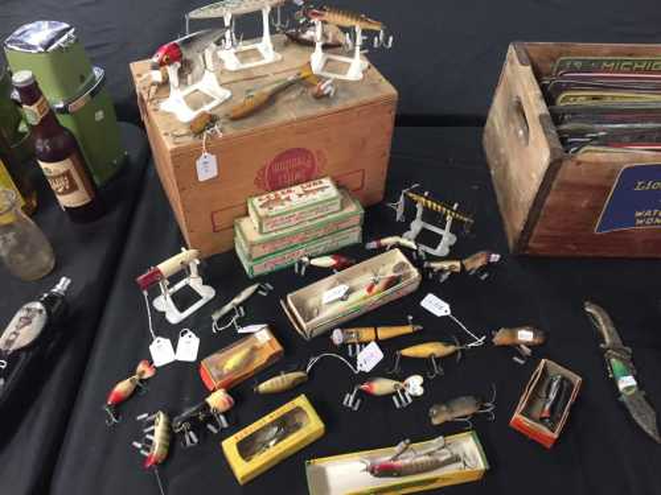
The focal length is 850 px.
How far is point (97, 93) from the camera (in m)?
1.17
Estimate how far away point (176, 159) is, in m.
1.05
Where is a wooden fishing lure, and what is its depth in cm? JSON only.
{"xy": [411, 465], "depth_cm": 97.5}
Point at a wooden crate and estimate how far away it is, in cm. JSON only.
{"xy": [271, 147], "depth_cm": 111.2}
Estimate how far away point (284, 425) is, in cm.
101.3
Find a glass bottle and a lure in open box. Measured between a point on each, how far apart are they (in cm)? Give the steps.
Glass bottle: at (58, 153), depth ≈ 109.9 cm
Lure in open box: at (353, 293), depth ≈ 113.6 cm
Difference in the image plane ≈ 42.2 cm
Depth difference = 113.6 - 109.9 = 3.7 cm
Total distance = √(difference in the image plane² + depth difference²) = √(42.2² + 3.7²) = 42.4 cm
